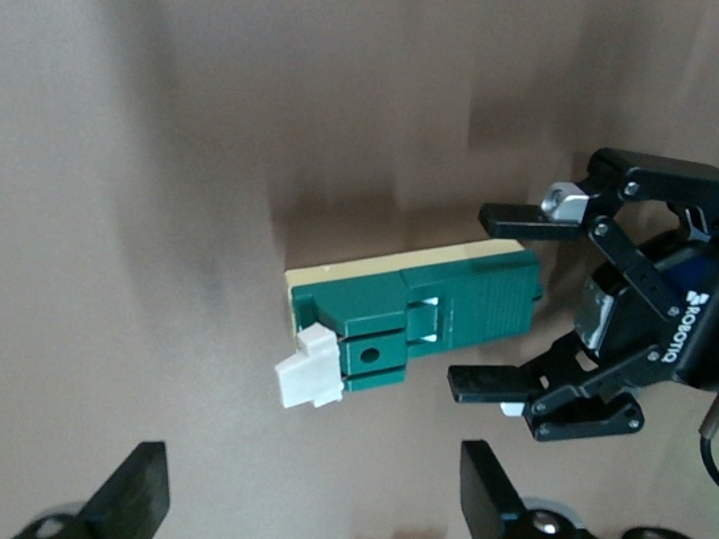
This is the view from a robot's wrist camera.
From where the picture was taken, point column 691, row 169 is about 20.6 cm away.
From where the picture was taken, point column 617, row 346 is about 22.5 cm away.
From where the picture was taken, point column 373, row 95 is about 21.6 cm away.
